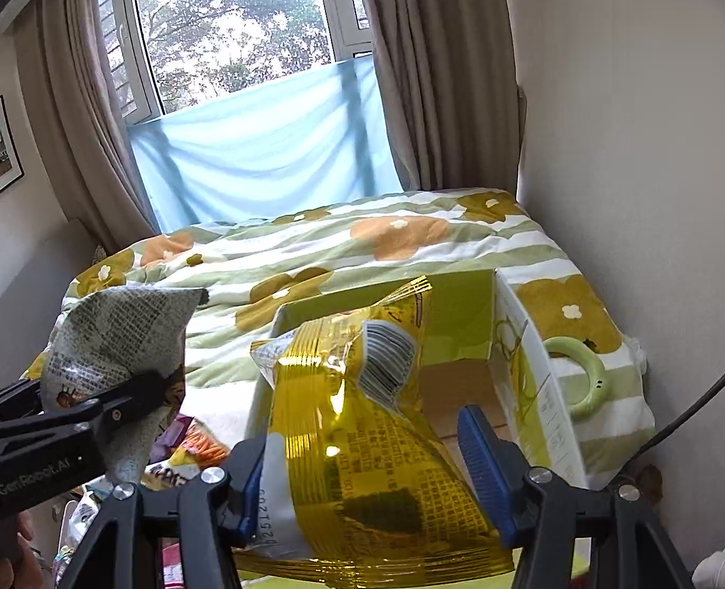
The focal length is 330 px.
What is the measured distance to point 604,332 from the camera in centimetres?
58.1

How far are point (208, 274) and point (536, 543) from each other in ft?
3.671

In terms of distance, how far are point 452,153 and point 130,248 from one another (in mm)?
1454

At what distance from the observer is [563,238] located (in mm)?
1006

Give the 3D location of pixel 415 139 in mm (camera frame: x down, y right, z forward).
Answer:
(-643, 210, 1210)

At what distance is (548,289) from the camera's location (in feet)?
2.338

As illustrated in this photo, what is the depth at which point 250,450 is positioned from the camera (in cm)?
8.1

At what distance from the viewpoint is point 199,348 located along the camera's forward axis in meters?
0.795

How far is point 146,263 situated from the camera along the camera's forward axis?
3.720 feet

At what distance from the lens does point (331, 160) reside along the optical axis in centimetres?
143.3

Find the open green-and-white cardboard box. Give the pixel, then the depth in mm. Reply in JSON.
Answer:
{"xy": [537, 391], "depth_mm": 240}

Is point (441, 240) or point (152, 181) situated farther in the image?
point (152, 181)

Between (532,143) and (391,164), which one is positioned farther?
(391,164)

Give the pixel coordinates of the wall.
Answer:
[638, 180]

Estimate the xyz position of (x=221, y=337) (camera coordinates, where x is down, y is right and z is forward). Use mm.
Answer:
(108, -383, 812)

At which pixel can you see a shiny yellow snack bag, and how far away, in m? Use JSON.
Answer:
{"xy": [368, 444], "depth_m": 0.075}

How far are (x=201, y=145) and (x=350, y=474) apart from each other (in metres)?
1.658

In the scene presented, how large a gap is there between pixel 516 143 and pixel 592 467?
4.039 ft

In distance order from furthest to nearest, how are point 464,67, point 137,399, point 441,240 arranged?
point 464,67 → point 441,240 → point 137,399

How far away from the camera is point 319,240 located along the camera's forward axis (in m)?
1.033

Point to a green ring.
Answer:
[585,381]
